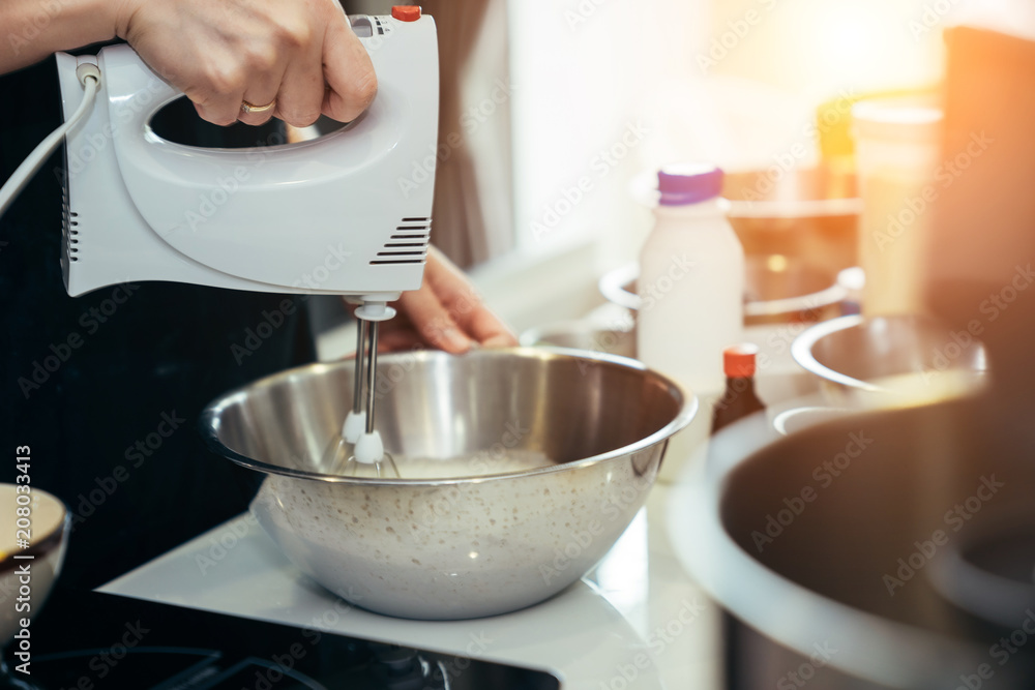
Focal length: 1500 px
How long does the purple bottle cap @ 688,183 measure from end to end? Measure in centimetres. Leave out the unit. 4.1
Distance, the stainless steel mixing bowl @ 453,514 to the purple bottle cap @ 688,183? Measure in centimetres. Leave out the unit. 32.9
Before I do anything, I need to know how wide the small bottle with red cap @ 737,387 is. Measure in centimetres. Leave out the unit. 2.5
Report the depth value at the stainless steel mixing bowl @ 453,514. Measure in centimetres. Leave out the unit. 71.7
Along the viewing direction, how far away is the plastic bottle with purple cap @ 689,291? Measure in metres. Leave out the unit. 0.968
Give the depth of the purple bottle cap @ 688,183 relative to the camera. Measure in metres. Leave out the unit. 0.952
